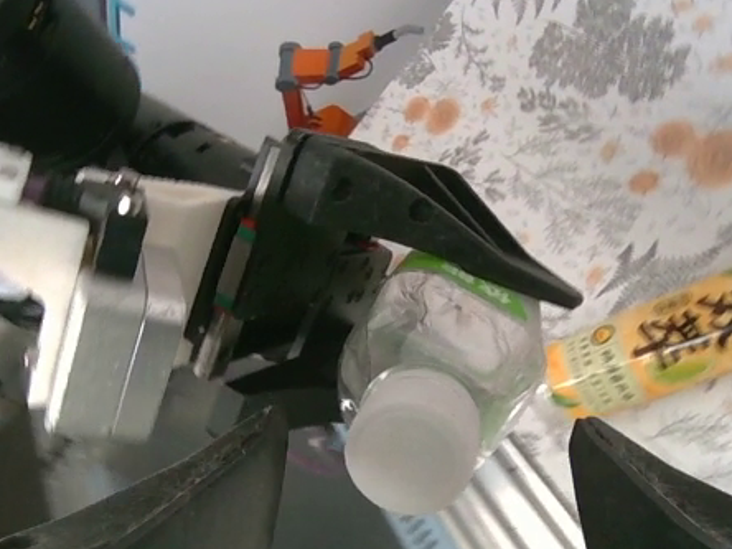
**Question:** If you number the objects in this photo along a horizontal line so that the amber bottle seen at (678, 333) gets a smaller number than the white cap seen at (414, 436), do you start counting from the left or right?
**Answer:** right

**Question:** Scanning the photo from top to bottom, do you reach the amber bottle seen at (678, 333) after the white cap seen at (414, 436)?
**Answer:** no

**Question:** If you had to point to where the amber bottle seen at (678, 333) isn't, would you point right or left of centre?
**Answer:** left

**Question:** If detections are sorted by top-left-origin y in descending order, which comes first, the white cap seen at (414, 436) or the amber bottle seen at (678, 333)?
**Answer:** the white cap

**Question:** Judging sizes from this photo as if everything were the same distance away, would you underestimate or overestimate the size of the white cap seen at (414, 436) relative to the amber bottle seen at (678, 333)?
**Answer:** overestimate

